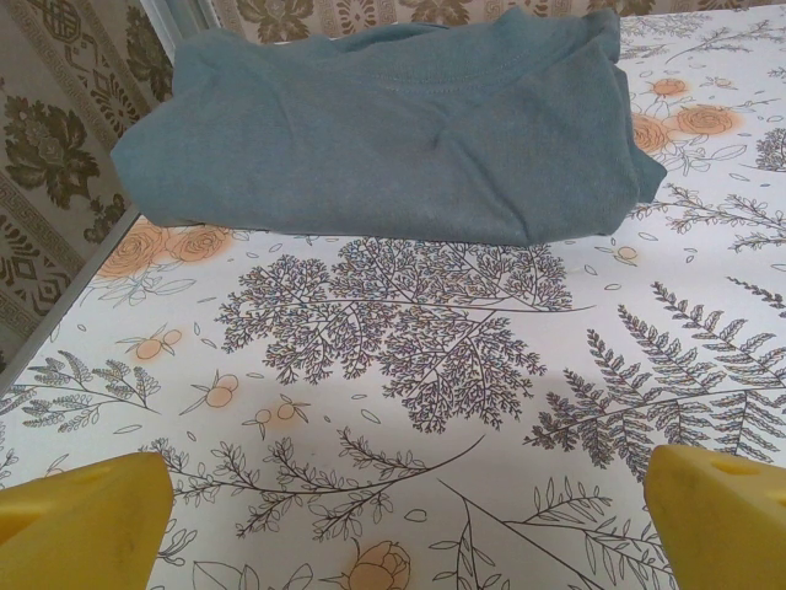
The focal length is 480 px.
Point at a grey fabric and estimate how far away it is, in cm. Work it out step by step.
Pixel: (486, 132)
Edges: (113, 157), (630, 118)
Apparent size = sqrt((630 - 113)^2 + (157 - 118)^2) = 518 px
Real size: about 24.2 cm
Distance from the camera = focal length * real size / apparent size = 480 * 24.2 / 518 = 22.4 cm
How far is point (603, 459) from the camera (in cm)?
15.5
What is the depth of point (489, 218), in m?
0.21
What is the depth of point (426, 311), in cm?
20.4
